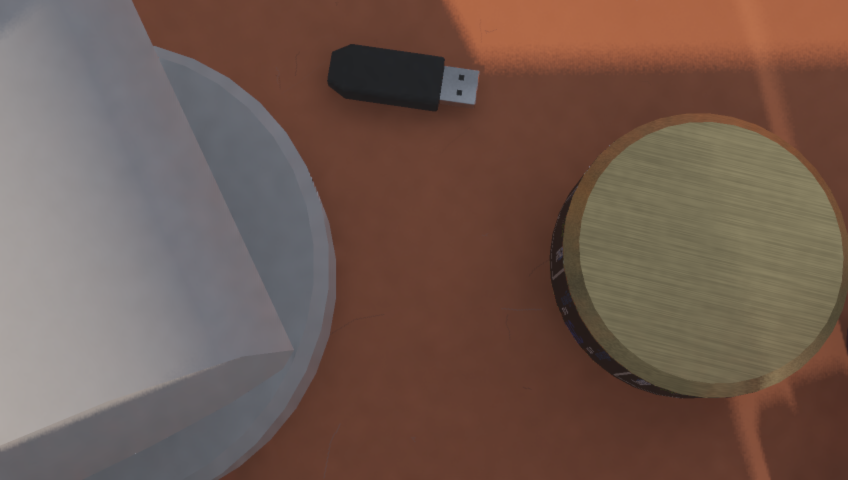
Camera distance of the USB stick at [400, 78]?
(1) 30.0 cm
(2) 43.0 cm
1

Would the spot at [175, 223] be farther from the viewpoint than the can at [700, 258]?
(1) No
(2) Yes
1

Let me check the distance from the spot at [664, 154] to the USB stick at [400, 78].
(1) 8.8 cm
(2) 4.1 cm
1

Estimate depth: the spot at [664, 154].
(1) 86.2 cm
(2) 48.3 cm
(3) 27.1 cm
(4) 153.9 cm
3

